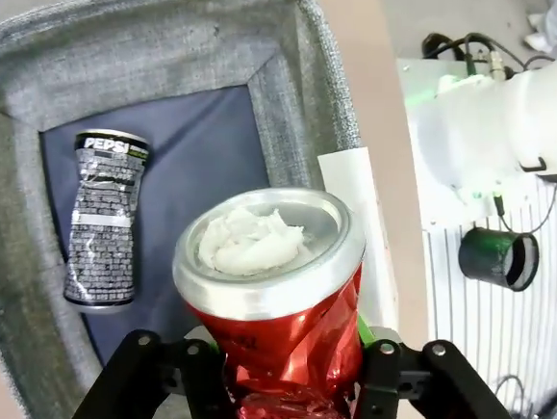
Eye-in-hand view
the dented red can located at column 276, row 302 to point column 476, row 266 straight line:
475 millimeters
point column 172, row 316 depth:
242 millimeters
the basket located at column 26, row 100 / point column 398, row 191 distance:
300 millimeters
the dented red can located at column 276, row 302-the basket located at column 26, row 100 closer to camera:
the dented red can
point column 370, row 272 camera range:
194 millimeters
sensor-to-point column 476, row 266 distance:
442 millimeters
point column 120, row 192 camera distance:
196 millimeters
